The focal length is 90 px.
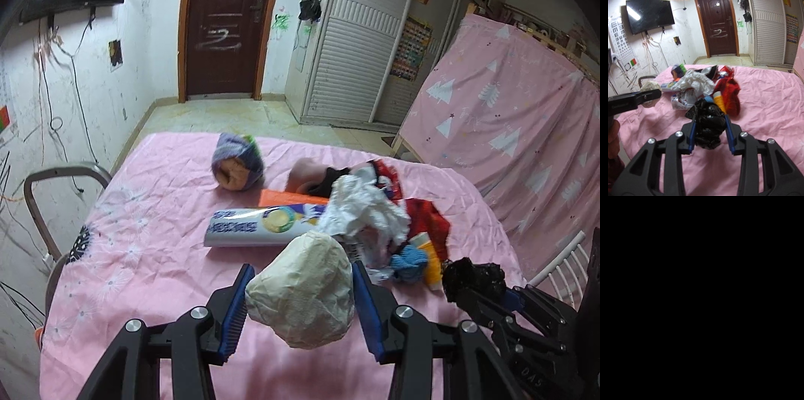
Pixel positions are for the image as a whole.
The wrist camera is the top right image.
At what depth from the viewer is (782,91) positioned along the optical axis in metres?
0.171

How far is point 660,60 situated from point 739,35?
193.6cm

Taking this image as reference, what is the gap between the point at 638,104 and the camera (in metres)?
0.116

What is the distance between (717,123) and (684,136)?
0.041 m

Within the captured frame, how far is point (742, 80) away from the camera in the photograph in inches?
9.33

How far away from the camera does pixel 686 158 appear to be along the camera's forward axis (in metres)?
0.123

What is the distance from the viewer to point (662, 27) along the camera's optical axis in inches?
41.11

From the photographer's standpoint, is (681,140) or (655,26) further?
(655,26)

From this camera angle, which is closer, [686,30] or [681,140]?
[681,140]

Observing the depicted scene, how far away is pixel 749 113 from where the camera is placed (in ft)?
0.533

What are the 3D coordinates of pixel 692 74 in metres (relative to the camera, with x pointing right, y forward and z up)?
(-0.030, 0.203, 0.053)

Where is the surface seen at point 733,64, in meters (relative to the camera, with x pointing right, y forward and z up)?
(0.627, 1.933, 0.764)

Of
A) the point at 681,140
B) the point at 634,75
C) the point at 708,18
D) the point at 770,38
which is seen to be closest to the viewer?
the point at 681,140

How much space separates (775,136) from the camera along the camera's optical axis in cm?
11.2

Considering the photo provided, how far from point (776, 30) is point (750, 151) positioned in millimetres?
2118

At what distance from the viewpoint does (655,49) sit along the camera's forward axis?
1041mm

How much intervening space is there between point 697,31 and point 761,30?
5.228ft

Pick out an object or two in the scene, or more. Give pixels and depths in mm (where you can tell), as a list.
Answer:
- printed wrapper (682, 101): 194 mm
- paper ball (650, 86): 163 mm
- yellow thread spool (719, 101)
- crumpled black plastic bag (708, 128): 104 mm
- red cloth (730, 93): 161 mm
